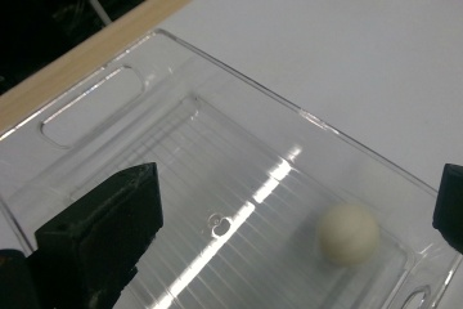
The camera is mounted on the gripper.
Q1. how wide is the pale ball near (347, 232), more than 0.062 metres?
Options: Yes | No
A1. No

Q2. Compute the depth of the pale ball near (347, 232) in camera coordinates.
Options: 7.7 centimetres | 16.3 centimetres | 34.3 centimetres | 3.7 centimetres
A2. 16.3 centimetres

